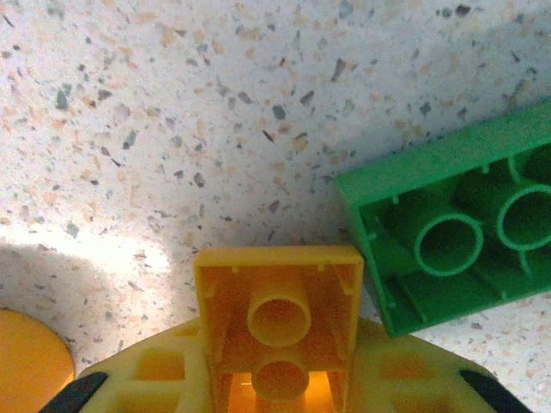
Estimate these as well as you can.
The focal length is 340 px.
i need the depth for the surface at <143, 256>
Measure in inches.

about 3.4 inches

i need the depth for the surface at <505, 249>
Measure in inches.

about 2.7 inches

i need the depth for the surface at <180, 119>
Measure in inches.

about 3.0 inches

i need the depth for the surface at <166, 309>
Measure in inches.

about 3.6 inches

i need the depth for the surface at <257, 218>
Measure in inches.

about 3.3 inches

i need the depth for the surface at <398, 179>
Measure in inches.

about 2.5 inches

